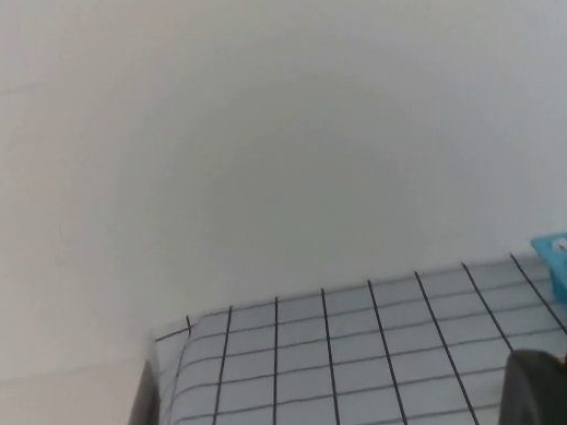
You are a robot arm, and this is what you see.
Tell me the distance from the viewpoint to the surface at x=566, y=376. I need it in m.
Looking through the camera, the surface at x=566, y=376 is about 0.098 m away.
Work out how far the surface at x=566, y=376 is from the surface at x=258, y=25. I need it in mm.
Going straight from the surface at x=566, y=376 to the surface at x=258, y=25 covers 542 mm.
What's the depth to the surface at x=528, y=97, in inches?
The surface at x=528, y=97 appears at a camera distance of 24.4 in.
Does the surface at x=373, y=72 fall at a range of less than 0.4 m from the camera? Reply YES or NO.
NO
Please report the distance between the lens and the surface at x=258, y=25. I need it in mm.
Relative to the camera, the surface at x=258, y=25 sits at a depth of 601 mm.
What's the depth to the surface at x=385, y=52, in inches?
Relative to the camera, the surface at x=385, y=52 sits at a depth of 23.9 in.
